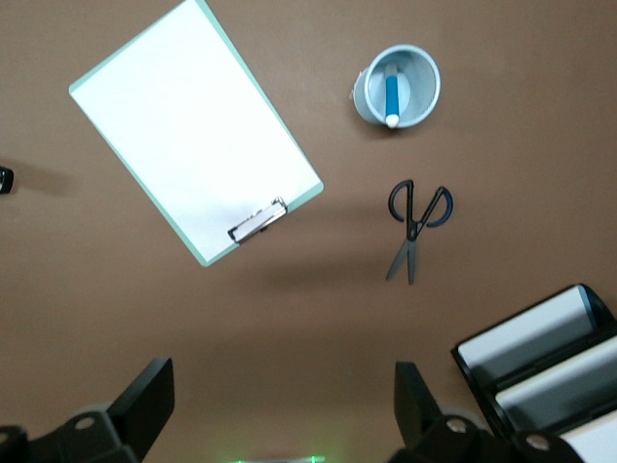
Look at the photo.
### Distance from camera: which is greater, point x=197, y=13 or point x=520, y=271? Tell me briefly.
Of point x=197, y=13 and point x=520, y=271, the camera is farther from point x=520, y=271.

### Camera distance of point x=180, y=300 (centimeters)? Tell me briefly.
Looking through the camera, point x=180, y=300 is about 58.8 cm away.

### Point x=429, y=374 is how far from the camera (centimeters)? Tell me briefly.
Point x=429, y=374 lies at roughly 63.1 cm from the camera.

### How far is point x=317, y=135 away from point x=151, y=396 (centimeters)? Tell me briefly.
Measured in 3D, the distance from point x=317, y=135 to point x=151, y=396 is 45.8 cm.

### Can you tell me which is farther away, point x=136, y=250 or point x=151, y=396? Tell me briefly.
Of point x=136, y=250 and point x=151, y=396, the one with the larger depth is point x=136, y=250.

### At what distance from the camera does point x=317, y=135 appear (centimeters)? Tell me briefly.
In this image, the depth of point x=317, y=135 is roughly 53.9 cm.

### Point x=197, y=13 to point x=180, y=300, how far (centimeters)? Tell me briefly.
Measured point to point, point x=197, y=13 and point x=180, y=300 are 41.1 cm apart.

